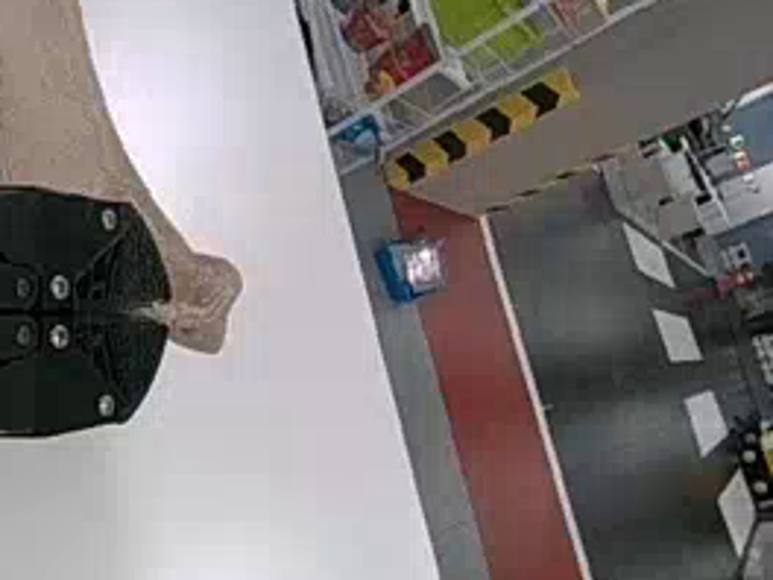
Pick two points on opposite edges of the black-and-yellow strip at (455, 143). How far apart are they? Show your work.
Real size ≈ 79.7 cm
Edges: (387, 180), (571, 82)
Size in pixels = √((571 − 387)² + (180 − 82)²) = 208 px
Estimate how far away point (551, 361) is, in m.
3.524
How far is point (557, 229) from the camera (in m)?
4.475
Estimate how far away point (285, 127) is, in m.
0.661
